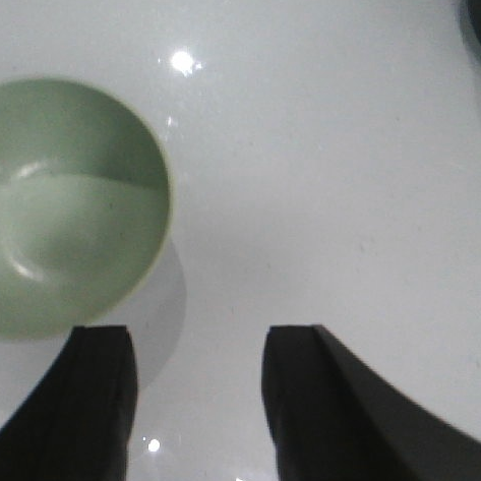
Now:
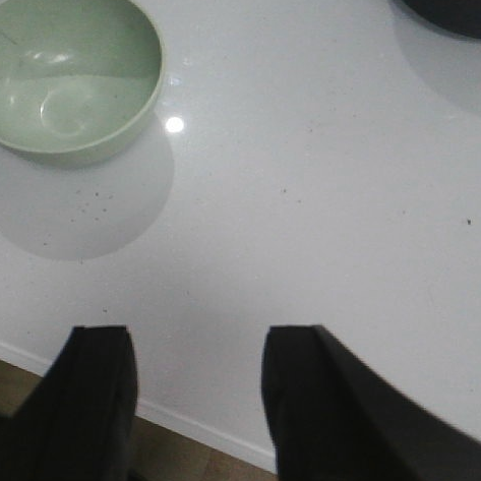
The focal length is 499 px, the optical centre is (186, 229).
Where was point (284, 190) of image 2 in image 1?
hidden
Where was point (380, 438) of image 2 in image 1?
on the gripper
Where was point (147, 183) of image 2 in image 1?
[154, 329]
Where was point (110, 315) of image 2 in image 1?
out of view
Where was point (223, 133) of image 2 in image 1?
[249, 256]
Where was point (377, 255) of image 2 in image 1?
hidden
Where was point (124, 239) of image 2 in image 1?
hidden
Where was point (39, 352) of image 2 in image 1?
out of view
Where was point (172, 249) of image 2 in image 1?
[187, 422]
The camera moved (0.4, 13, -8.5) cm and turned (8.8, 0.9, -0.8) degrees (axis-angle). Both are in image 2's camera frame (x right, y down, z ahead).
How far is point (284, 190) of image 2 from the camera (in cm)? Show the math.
In image 1: hidden, so can't triangulate
Estimated depth ≈ 35.0 cm
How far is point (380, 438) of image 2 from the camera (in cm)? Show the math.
In image 1: it moves with the camera, so can't triangulate
Estimated depth ≈ 7.5 cm
